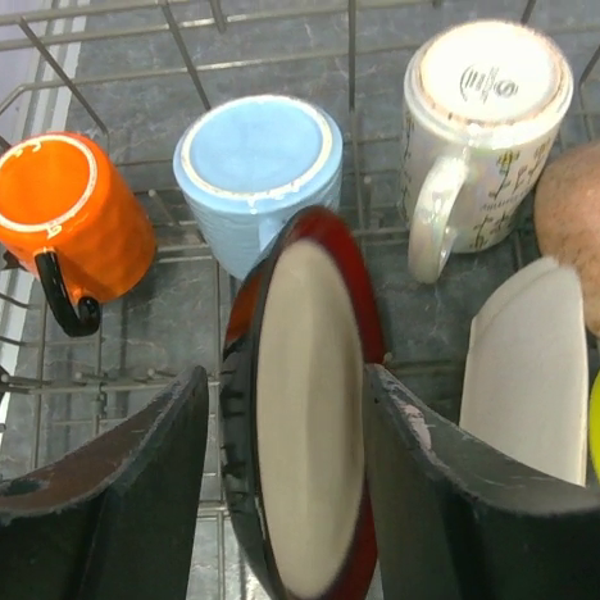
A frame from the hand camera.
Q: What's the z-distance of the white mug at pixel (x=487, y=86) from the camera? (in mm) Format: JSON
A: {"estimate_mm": 288}
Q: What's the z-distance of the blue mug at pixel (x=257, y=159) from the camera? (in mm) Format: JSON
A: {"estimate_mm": 326}
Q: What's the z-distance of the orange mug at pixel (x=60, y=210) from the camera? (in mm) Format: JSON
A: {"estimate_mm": 324}
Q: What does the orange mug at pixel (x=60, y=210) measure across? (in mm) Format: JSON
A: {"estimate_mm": 78}
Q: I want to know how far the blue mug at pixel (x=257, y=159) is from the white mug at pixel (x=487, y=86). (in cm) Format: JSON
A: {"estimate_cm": 13.1}
